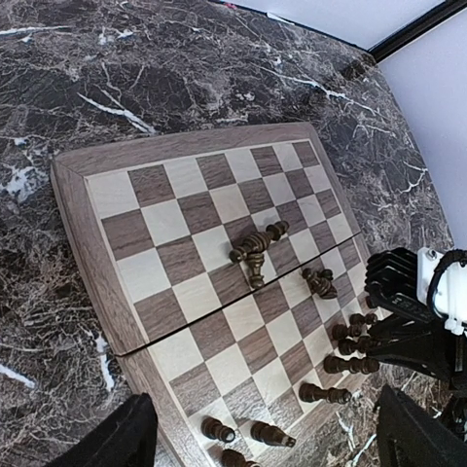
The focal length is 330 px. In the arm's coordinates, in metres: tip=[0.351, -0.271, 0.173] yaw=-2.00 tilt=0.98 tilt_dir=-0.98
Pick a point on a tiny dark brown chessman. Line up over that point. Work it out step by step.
Tiny dark brown chessman: pixel (270, 435)
Going straight down, the gripper lands at: (139, 380)
Error right in the image ≈ 0.090 m
Error up in the image ≈ -0.042 m
Image right, in the arm's axes = (cos(yaw), sin(yaw)) = (cos(-2.00), sin(-2.00)) = (-0.416, -0.909)
Image up, in the arm's axes = (-sin(yaw), cos(yaw)) = (0.909, -0.416)
Move = error right × image right + error up × image up = 0.090 × (-0.416, -0.909) + (-0.042) × (0.909, -0.416) = (-0.076, -0.064) m
New position = tip + move = (0.351, -0.271) + (-0.076, -0.064) = (0.275, -0.335) m
Distance to move = √((-0.076)² + (-0.064)²) = 0.099 m
Lined up before the move (within 0.02 m)? 0.099 ≥ 0.02, so no
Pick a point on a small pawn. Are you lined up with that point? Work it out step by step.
Small pawn: pixel (309, 393)
Going straight down, the gripper lands at: (139, 380)
Error right in the image ≈ 0.141 m
Error up in the image ≈ -0.016 m
Image right, in the arm's axes = (cos(yaw), sin(yaw)) = (cos(-2.00), sin(-2.00)) = (-0.416, -0.909)
Image up, in the arm's axes = (-sin(yaw), cos(yaw)) = (0.909, -0.416)
Move = error right × image right + error up × image up = 0.141 × (-0.416, -0.909) + (-0.016) × (0.909, -0.416) = (-0.073, -0.122) m
New position = tip + move = (0.351, -0.271) + (-0.073, -0.122) = (0.278, -0.393) m
Distance to move = √((-0.073)² + (-0.122)²) = 0.142 m
Lined up (within 0.02 m)? 0.142 ≥ 0.02, so no
